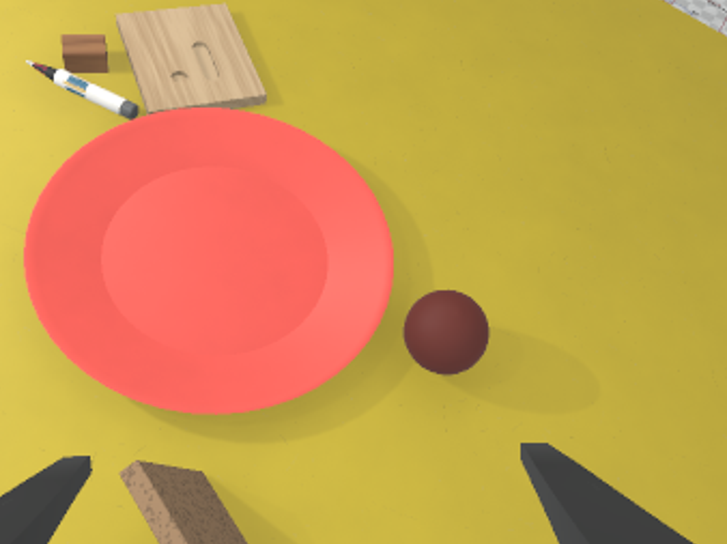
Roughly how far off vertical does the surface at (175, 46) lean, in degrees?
approx. 90°

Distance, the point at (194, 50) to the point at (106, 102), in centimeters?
approx. 9.5 cm

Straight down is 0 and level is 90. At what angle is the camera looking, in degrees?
approx. 33°

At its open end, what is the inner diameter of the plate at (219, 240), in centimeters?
approx. 24.3 cm

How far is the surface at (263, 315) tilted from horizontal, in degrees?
approx. 0°

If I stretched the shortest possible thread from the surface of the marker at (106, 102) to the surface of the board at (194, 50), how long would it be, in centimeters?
approx. 0.6 cm

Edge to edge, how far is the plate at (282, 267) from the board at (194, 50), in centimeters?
approx. 1.4 cm

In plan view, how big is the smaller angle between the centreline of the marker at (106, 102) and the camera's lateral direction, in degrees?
approx. 23°

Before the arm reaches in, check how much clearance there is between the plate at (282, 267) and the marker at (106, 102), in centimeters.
approx. 1.8 cm

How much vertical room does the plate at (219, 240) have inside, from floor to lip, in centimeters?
approx. 1.7 cm

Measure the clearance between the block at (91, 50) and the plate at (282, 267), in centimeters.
approx. 7.1 cm

